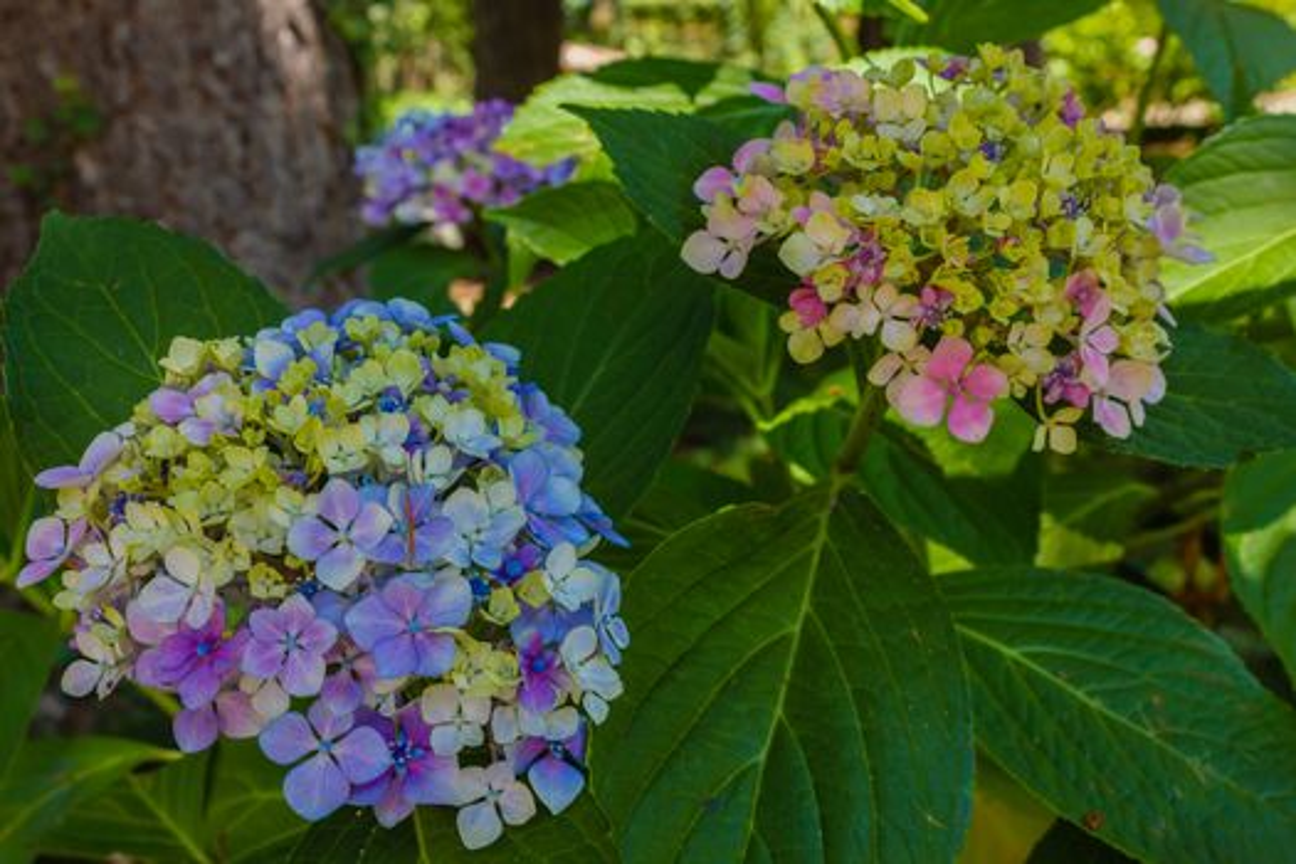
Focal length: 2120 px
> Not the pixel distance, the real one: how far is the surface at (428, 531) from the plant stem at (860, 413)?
18.1 centimeters.
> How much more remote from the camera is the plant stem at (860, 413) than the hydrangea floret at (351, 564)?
14.3 centimeters.
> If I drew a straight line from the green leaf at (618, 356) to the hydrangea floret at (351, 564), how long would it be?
17.4 centimeters.
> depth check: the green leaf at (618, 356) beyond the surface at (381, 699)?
Yes.
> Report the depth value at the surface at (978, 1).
78.7 centimeters.
